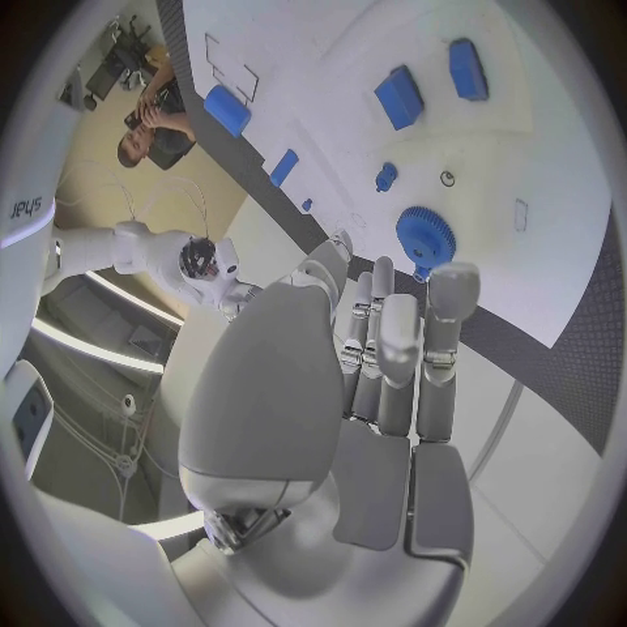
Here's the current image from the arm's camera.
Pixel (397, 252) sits 22 cm from the camera.
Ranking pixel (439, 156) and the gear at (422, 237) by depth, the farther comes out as the gear at (422, 237).
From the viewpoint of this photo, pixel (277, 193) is 36 cm away.
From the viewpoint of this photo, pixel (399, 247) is 20 cm away.
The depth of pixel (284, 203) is 38 cm.
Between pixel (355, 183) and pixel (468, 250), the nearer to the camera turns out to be pixel (468, 250).
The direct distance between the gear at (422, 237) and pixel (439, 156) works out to 7 cm.
